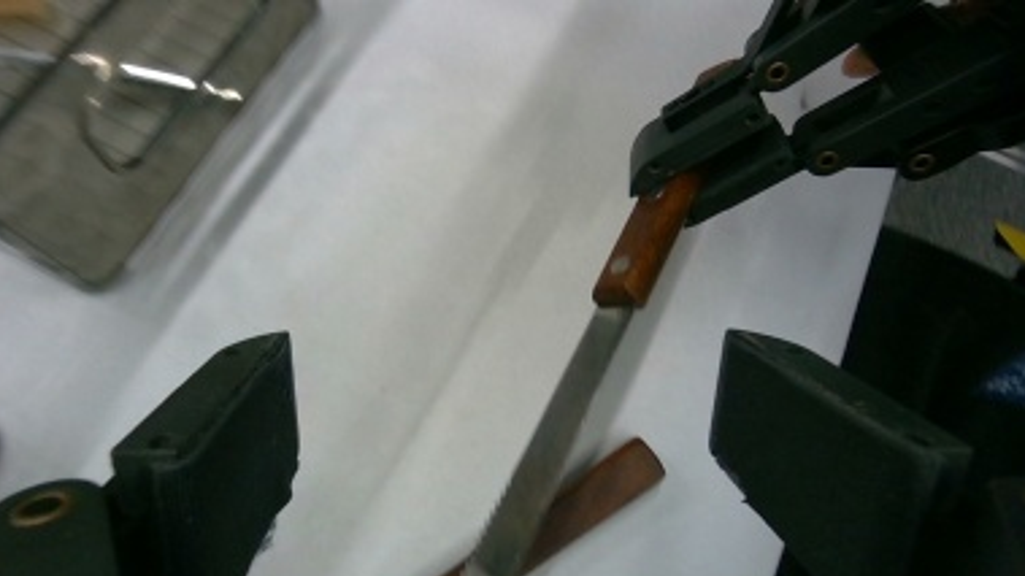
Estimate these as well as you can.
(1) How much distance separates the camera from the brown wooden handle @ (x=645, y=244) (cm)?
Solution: 15.7
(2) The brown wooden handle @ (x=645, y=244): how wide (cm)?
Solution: 1.4
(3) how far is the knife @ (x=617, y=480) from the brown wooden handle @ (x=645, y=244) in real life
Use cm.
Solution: 7.9
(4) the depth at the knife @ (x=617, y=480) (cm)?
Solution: 18.9
